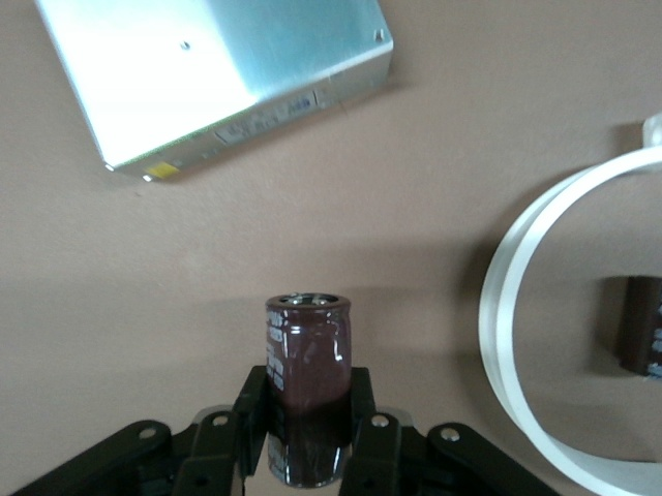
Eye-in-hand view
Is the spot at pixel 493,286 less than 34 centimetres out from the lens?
Yep.
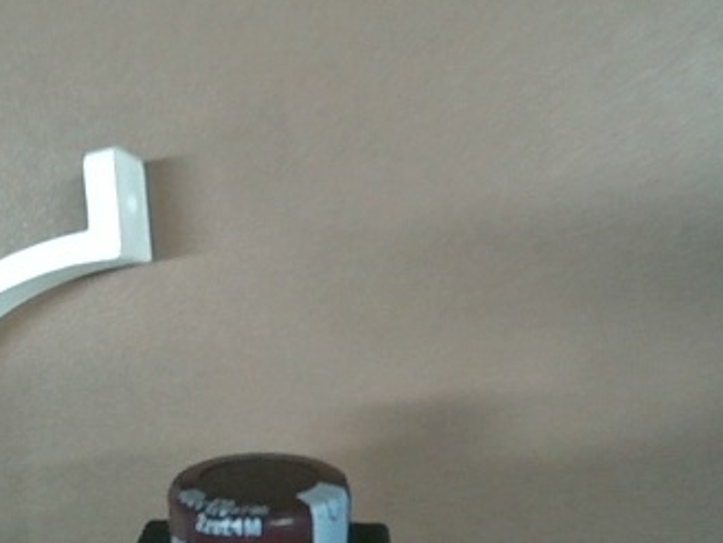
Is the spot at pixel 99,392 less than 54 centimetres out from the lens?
Yep.
